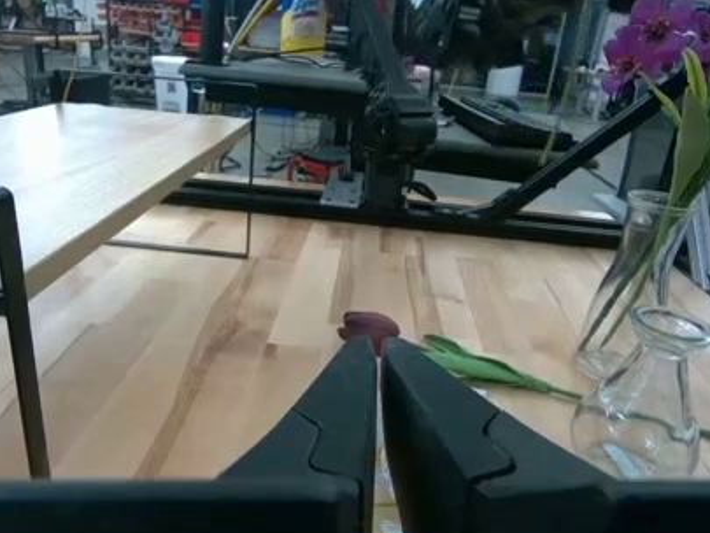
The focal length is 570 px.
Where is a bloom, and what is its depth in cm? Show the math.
Pixel: (663, 20)
Edge pixels: (630, 19), (683, 34)
Apparent size = sqrt((683 - 630)^2 + (34 - 19)^2) = 55 px
Real size: about 3.3 cm
Distance = focal length * real size / apparent size = 570 * 3.3 / 55 = 34.2 cm
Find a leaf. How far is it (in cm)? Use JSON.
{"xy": [695, 134], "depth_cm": 33.0}
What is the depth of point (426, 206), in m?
0.771
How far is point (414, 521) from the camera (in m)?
0.082
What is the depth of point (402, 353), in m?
0.096
